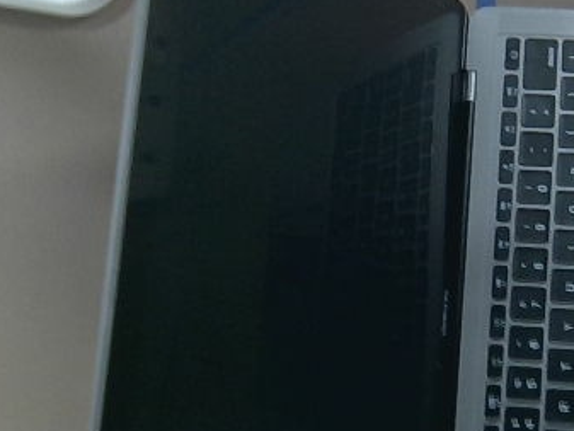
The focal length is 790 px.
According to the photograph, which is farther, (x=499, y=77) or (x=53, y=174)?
(x=53, y=174)

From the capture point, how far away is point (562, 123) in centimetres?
36.1

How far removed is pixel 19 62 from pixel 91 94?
4.4 cm

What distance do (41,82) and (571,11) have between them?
277 millimetres

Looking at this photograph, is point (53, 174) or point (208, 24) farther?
point (53, 174)

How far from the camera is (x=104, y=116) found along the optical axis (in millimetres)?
438

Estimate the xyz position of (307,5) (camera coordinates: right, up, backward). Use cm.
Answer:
(0.8, 7.4, -29.0)

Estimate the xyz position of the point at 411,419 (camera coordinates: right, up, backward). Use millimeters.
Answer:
(52, -86, -323)

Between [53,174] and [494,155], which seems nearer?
[494,155]

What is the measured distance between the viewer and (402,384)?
1.047 ft

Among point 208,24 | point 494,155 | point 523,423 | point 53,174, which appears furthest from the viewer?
point 53,174

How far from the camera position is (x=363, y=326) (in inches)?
11.88

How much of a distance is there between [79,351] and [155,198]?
21.0cm

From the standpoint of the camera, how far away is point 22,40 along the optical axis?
454mm

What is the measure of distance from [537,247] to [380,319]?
9.0 cm

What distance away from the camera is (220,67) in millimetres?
253

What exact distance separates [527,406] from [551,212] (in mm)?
89

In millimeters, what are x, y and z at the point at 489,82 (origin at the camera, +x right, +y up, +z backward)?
(96, 63, -373)

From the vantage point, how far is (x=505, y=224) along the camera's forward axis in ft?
1.163

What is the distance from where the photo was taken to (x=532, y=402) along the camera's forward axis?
0.337 meters

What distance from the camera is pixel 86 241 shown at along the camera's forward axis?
0.425 metres

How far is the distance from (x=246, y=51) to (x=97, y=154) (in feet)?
0.631

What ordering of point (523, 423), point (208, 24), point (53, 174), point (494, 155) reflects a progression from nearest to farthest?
point (208, 24), point (523, 423), point (494, 155), point (53, 174)
